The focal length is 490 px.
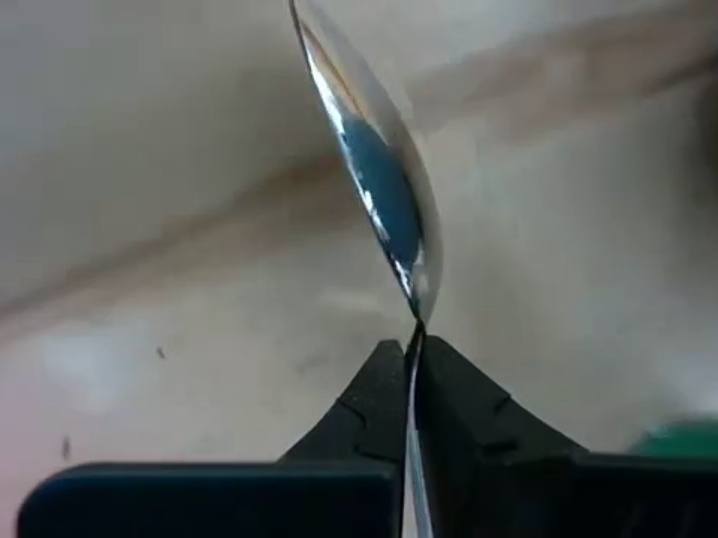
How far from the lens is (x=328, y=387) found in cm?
11.8

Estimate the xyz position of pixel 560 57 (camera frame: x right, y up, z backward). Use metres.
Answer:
(0.046, 0.049, -0.111)

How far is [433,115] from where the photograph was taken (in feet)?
0.363

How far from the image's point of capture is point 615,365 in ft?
0.406

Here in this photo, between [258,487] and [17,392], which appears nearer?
[258,487]

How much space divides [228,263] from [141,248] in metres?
0.020

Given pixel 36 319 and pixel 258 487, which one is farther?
pixel 36 319

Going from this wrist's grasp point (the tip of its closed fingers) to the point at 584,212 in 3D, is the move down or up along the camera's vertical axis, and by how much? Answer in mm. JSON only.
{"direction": "up", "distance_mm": 34}

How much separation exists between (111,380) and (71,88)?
2.60 inches

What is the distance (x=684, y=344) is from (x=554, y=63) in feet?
0.258

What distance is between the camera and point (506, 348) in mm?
121

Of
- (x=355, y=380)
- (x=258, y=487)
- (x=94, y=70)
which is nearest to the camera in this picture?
(x=258, y=487)

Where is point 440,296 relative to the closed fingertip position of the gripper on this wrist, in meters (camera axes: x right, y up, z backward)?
(0.010, 0.013, -0.007)

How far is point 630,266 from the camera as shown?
120 millimetres

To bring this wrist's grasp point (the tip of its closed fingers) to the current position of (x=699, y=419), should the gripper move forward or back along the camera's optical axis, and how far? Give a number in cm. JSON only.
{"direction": "forward", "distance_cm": 1.9}

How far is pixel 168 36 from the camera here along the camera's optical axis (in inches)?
4.07

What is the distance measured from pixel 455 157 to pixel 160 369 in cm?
8.5

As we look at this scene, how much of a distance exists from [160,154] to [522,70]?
84mm

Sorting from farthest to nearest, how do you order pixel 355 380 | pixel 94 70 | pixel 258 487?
1. pixel 94 70
2. pixel 355 380
3. pixel 258 487

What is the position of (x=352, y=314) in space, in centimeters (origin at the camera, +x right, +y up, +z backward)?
(-0.2, -1.1, -11.6)

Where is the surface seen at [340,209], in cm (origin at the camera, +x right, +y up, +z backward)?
(-0.4, 1.4, -11.2)

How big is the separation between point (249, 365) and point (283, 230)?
3.3 centimetres

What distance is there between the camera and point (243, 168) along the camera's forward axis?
109 millimetres

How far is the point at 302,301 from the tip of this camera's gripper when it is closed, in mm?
27

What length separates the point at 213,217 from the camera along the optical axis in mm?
110

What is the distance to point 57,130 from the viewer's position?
10.4 centimetres

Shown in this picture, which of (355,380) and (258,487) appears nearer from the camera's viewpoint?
(258,487)
